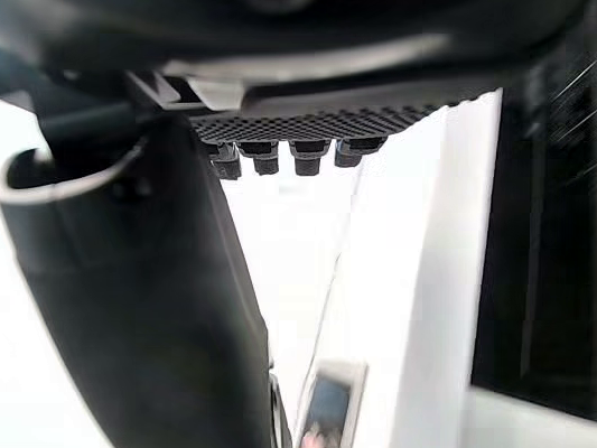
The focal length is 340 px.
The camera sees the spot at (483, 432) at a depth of 208 millimetres.
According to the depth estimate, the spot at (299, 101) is 62 millimetres from the camera.
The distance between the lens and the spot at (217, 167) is 129 millimetres.
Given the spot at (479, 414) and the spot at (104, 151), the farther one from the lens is the spot at (479, 414).
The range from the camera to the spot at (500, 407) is 217 millimetres.
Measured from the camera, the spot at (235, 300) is 61 millimetres away.
